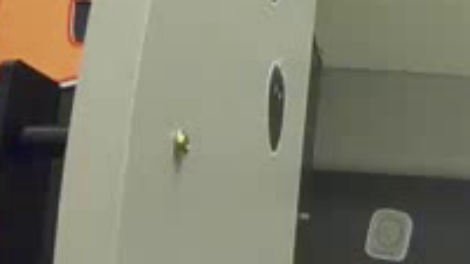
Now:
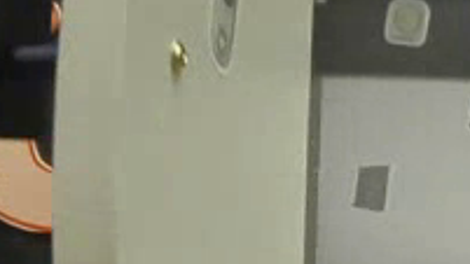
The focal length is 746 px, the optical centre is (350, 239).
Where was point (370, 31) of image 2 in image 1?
[352, 243]
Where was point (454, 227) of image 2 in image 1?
out of view
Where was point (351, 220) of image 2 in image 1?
out of view
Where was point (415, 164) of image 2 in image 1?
out of view
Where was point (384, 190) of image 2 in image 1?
out of view
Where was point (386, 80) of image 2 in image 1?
out of view
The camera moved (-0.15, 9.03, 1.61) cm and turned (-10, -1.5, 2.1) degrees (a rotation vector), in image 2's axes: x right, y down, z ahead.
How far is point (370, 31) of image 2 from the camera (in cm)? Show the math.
In image 1: (352, 243)
Lens distortion: too large to triangulate
Depth ≈ 59.3 cm
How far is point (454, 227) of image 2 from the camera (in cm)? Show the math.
In image 1: out of view, so can't triangulate
Depth ≈ 61.9 cm
